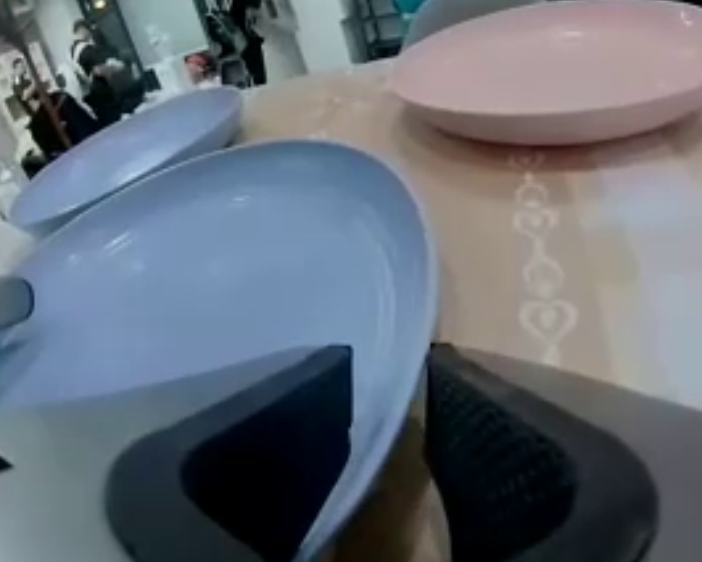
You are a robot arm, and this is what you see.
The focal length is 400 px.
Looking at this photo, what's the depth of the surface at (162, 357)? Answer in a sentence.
Relative to the camera, the surface at (162, 357) sits at a depth of 173 mm.

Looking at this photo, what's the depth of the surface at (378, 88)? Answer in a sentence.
Relative to the camera, the surface at (378, 88) sits at a depth of 335 mm.

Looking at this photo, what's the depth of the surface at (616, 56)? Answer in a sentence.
Relative to the camera, the surface at (616, 56) sits at a depth of 222 mm.

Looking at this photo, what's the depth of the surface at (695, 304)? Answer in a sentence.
Relative to the camera, the surface at (695, 304) sits at a depth of 109 mm.

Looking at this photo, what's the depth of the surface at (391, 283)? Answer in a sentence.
Relative to the camera, the surface at (391, 283) sits at a depth of 151 mm.

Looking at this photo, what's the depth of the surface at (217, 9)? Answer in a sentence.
Relative to the camera, the surface at (217, 9) sits at a depth of 2865 mm.

